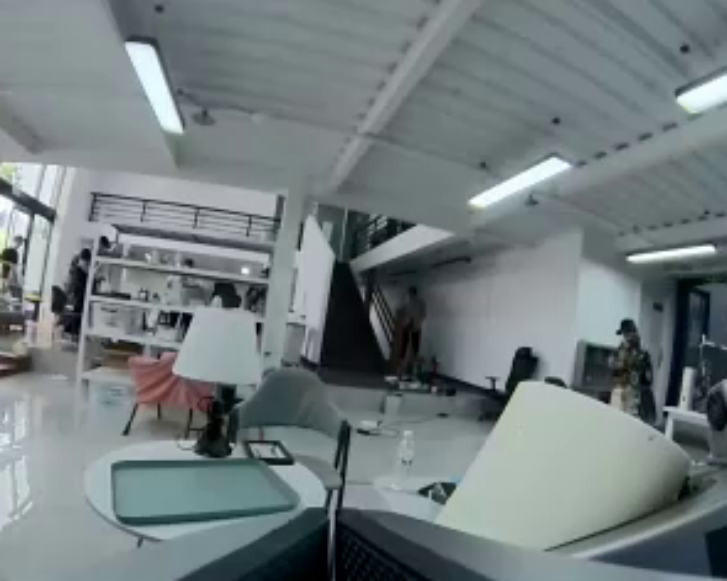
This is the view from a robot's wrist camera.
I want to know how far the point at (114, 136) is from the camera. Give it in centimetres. approximately 344.1 centimetres
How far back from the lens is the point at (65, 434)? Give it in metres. approximately 2.026 metres
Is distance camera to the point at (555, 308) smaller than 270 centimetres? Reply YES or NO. NO
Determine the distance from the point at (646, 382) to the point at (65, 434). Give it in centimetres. approximately 559.3 centimetres
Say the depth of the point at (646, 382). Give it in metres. approximately 3.665 metres
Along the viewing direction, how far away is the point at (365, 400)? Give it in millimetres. approximately 4467 millimetres
